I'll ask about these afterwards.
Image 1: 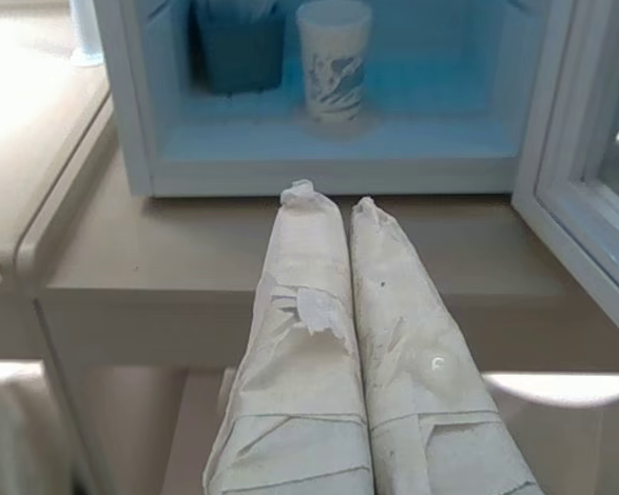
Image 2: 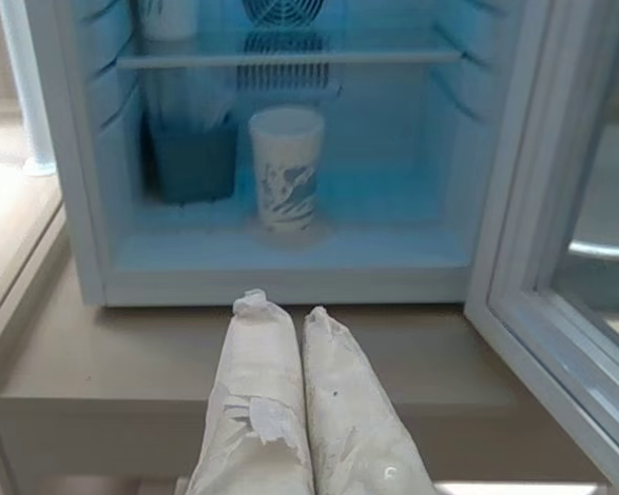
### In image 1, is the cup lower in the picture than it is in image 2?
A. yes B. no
B

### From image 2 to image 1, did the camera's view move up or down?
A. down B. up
A

